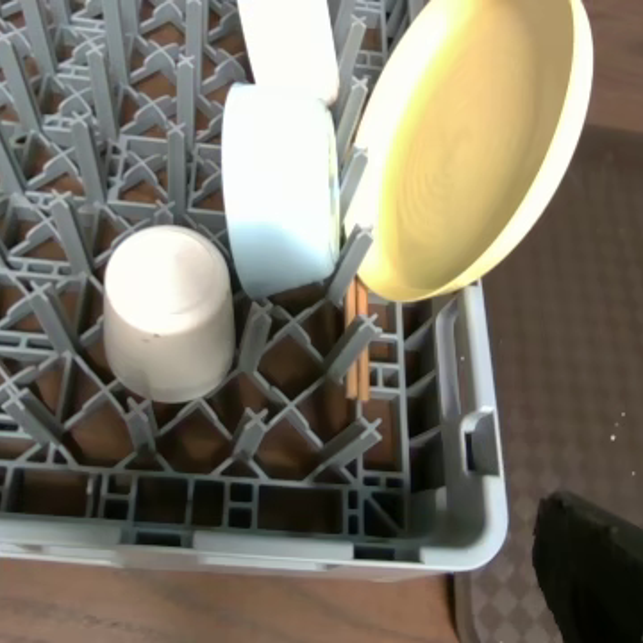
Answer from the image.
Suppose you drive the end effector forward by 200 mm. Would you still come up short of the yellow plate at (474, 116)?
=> Yes.
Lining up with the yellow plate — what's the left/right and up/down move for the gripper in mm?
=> right 118, then up 34
